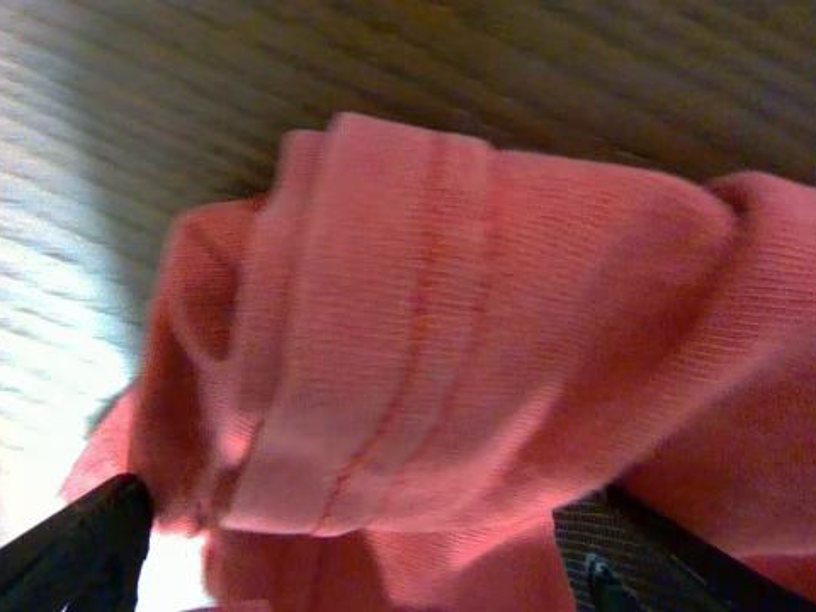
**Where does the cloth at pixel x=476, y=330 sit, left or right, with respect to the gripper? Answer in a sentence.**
To bring the tool in line with the cloth at pixel x=476, y=330, nudge it right.

